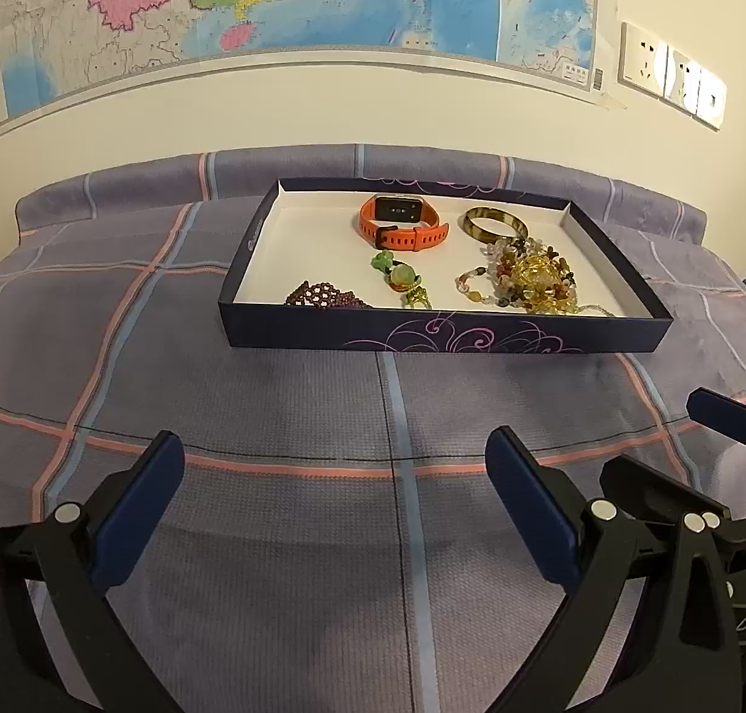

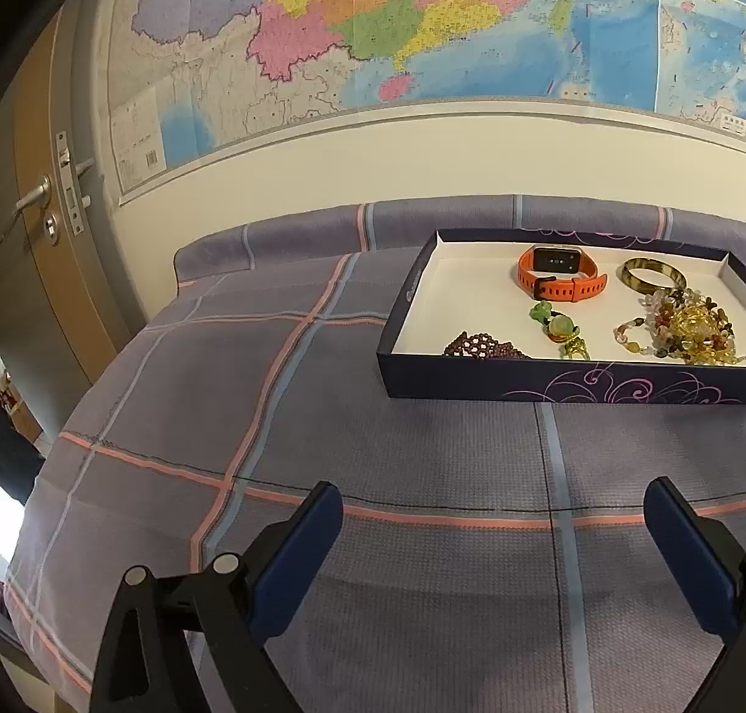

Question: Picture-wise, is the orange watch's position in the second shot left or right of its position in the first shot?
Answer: right

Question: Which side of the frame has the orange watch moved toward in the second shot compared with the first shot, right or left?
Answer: right

